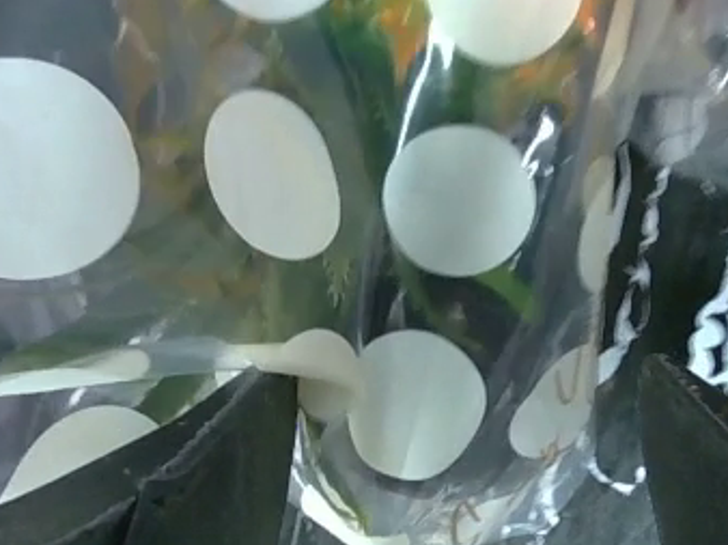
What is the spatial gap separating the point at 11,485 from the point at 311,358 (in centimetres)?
5.2

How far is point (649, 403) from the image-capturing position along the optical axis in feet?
0.473

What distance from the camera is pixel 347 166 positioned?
0.134m

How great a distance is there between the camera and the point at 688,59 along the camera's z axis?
0.489 feet

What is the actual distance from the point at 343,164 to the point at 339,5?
0.079 ft

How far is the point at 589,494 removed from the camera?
0.760 ft

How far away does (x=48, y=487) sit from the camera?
9.5 cm

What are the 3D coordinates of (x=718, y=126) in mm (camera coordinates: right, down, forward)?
(68, -28, 154)

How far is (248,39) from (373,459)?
0.072m

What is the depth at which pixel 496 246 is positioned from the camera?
14.0cm

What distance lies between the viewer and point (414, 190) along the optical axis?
5.37 inches

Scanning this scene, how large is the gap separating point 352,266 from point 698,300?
12.0 centimetres

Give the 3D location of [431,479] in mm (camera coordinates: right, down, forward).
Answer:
(12, 37, 150)

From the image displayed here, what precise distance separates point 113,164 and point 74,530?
5.9cm

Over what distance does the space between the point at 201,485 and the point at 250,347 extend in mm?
36

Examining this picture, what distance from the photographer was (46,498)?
0.301 feet

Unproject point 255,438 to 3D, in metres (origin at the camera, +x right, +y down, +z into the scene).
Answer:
(-0.015, 0.024, 0.126)

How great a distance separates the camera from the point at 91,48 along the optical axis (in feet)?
0.396
